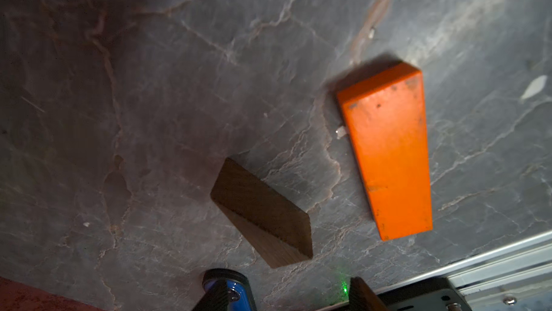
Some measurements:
How far are the gripper fingertips from the metal rail at (519, 254)?
Answer:
~18.4 centimetres
camera view, up or down, to get the fingers pointed at the black base plate at (431, 307)
Answer:
down
How far does the black base plate at (431, 307) sit to either side of the jaws?
Answer:
right 13.7 centimetres
Along the direction of approach, how far does the black base plate at (431, 307) lie ahead of the tips?
Answer:
~5.8 centimetres
